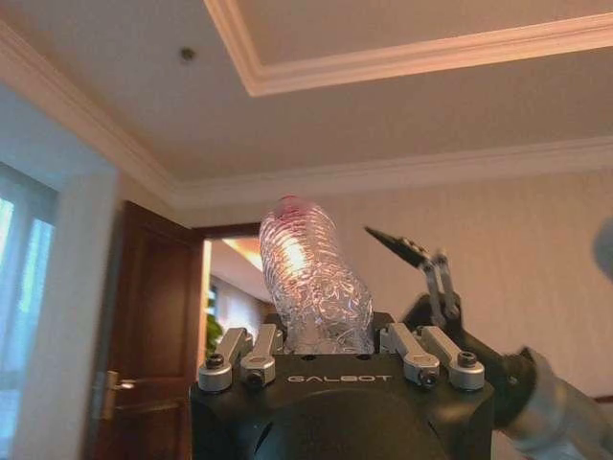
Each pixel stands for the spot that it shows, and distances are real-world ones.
Checking: how far is pixel x=522, y=338 from pixel x=74, y=281? A rough figure will do.
I'd say 2.8m.

Checking: how far is pixel x=391, y=74 from pixel x=449, y=137? A rough figure will do.
I'd say 0.8m.

Checking: how far is pixel x=89, y=76 from pixel x=156, y=129? A rough figure will do.
I'd say 0.5m.

When you look at this photo, can you tell me which of the two, pixel x=449, y=137 or pixel x=89, y=76, is positioned farther away from the camera that took it?
pixel x=449, y=137

i need the depth for pixel x=156, y=129
A rough figure will do.
I'd estimate 2.4m.

what depth is pixel x=391, y=74 at
A rough figure will do.
Roughly 2.0m.

Say the depth of pixel x=522, y=338. A rough figure will do.
Roughly 2.4m from the viewpoint.

